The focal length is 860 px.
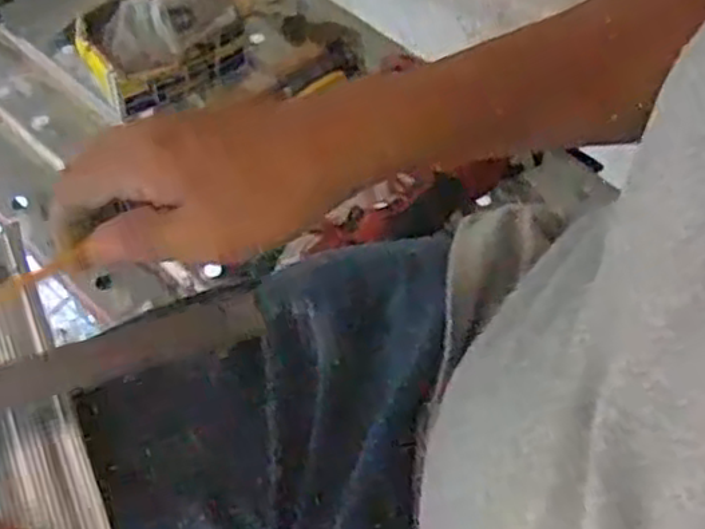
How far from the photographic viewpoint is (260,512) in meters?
0.441

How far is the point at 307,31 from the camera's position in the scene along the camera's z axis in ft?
2.530

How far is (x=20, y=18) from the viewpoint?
74.7cm

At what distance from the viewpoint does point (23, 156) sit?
0.693m

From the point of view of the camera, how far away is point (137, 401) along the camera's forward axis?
17.89 inches

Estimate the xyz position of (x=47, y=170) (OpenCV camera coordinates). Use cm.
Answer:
(-25.7, -7.9, 69.5)

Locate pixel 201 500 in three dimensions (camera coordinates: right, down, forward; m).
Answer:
(-0.080, 0.121, 0.447)

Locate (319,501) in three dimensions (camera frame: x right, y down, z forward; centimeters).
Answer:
(-1.9, 11.8, 43.9)

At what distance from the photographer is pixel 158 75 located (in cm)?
68.9

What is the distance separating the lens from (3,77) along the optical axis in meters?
0.707

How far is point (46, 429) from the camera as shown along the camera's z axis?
17.38 inches

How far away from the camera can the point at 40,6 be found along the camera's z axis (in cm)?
75.7
